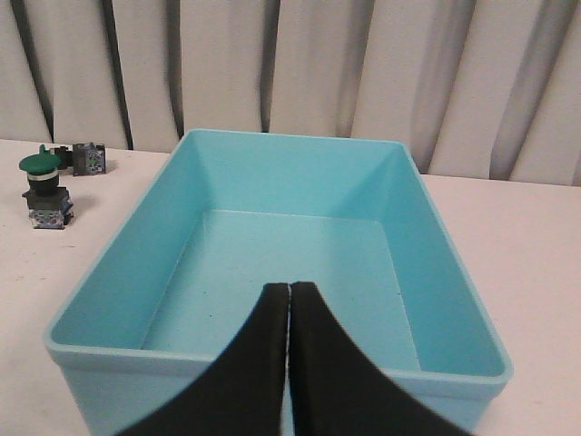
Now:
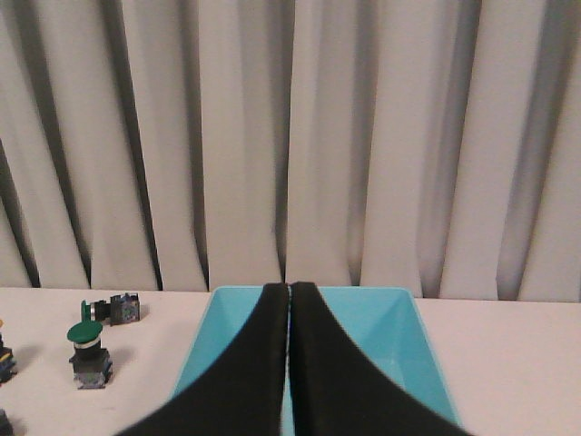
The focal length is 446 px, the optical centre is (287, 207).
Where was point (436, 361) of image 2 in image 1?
[428, 201]
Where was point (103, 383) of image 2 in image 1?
[63, 224]
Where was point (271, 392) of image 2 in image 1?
on the gripper
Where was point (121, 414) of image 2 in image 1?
[81, 252]
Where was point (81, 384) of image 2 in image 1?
[37, 223]
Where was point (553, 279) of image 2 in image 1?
[551, 158]
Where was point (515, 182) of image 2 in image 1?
[530, 42]
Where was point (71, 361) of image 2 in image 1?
[24, 195]
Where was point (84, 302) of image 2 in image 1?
[43, 147]
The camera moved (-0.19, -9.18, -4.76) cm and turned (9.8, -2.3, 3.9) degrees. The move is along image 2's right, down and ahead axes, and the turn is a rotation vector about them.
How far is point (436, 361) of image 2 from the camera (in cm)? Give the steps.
Same point in image 1: (428, 201)
Lens distortion: small
With the camera's turn undone = (428, 201) rotated by (-9.8, 2.3, -3.9) degrees = (451, 268)
Disparity in y = 268 - 361 = -93 px
Pixels from centre = 268 - 207 = 61 px
Depth = (focal length · move down - pixels from centre · move ahead) / disparity = (446 · (-9.18) - 61 · (-4.76)) / (-93) = (-4094.28 - (-290.36)) / (-93) = -3803.92 / (-93) = 40.9 cm
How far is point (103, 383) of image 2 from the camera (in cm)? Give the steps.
Same point in image 1: (63, 224)
Lens distortion: small
With the camera's turn undone = (63, 224) rotated by (-9.8, 2.3, -3.9) degrees = (84, 315)
Disparity in y = 315 - 383 = -68 px
Pixels from centre = 315 - 207 = 108 px
Depth = (focal length · move down - pixels from centre · move ahead) / disparity = (446 · (-9.18) - 108 · (-4.76)) / (-68) = (-4094.28 - (-514.08)) / (-68) = -3580.2 / (-68) = 52.6 cm
